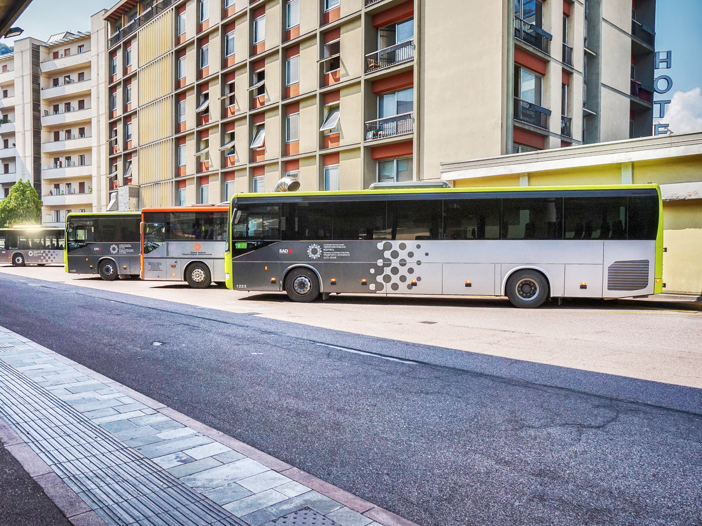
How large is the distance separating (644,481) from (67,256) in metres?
26.9

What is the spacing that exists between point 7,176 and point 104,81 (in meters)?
24.2

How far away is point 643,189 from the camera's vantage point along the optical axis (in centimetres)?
1391

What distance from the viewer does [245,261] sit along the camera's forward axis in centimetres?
1601

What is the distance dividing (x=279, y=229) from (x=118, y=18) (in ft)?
131

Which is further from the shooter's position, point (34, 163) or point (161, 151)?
point (34, 163)

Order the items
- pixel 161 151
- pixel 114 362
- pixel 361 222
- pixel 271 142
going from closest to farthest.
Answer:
pixel 114 362
pixel 361 222
pixel 271 142
pixel 161 151

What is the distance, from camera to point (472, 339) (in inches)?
373

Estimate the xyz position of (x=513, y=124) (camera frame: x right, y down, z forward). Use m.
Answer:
(6.41, -5.44, 21.02)

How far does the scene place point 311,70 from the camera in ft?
90.9

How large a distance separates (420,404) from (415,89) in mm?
19728

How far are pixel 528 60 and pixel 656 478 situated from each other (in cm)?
2091

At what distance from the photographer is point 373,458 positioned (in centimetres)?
411

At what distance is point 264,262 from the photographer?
625 inches

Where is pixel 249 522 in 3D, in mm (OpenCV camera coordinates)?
(-588, 1497, 3051)

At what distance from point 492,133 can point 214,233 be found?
1154 centimetres

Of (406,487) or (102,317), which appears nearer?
(406,487)

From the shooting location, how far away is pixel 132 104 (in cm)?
4251

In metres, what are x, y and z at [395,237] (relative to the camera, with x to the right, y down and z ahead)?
(1.25, -0.72, 14.97)

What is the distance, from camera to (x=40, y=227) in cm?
3721

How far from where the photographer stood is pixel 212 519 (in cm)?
307

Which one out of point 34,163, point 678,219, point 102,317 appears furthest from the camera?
point 34,163

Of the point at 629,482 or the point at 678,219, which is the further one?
the point at 678,219
